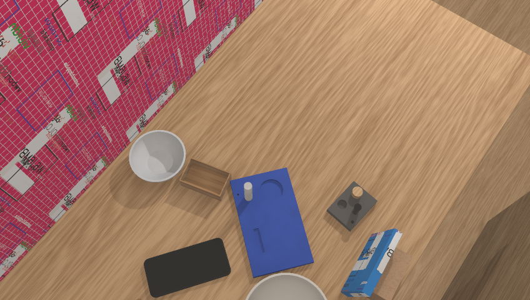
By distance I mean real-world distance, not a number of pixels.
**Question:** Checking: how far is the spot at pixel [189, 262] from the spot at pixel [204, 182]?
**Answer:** 17 cm.

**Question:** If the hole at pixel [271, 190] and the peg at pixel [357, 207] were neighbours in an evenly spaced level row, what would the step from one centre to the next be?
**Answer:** 18 cm.

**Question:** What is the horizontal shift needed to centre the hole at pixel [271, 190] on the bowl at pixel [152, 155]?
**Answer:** 25 cm.

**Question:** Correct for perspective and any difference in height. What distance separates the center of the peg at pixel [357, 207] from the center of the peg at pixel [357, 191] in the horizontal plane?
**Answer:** 4 cm.

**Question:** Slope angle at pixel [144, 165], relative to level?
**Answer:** 38°.

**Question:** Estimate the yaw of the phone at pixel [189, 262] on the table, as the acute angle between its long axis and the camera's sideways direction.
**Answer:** 17°.

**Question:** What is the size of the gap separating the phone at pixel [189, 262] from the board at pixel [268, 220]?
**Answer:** 4 cm.

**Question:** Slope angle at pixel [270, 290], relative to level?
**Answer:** 35°.

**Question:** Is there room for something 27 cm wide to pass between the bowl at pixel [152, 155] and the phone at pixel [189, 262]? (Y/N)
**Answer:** N.

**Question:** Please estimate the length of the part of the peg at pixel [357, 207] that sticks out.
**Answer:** 3 cm.

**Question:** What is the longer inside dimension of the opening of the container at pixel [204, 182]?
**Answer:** 9 cm.

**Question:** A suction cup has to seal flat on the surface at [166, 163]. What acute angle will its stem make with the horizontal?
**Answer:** 90°.

